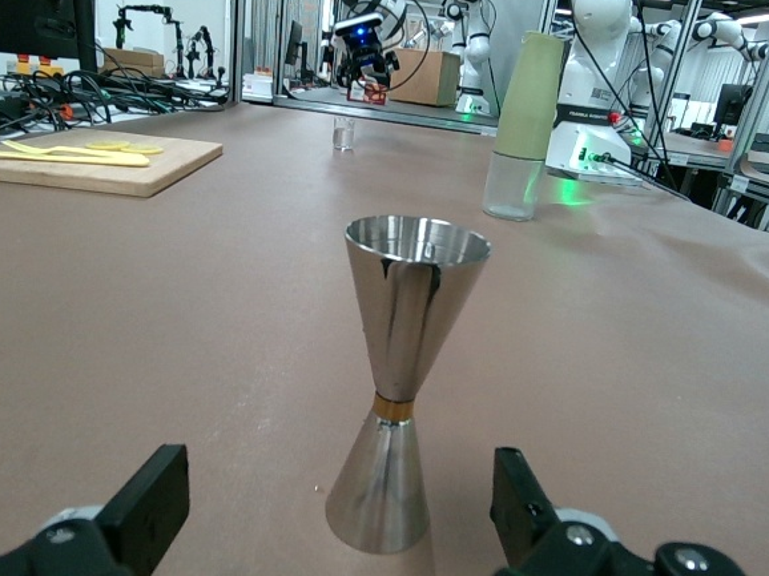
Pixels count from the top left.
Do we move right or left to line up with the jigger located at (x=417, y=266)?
right
